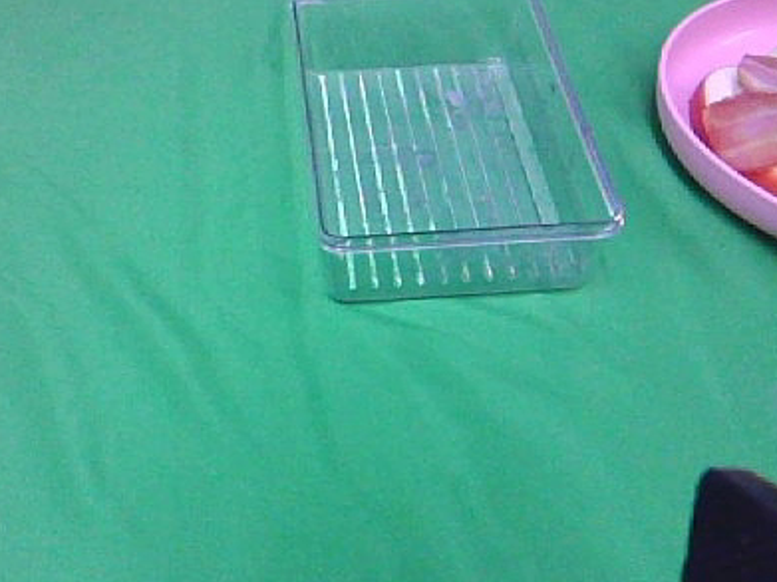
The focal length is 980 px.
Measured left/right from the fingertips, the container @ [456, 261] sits 3.2 in right.
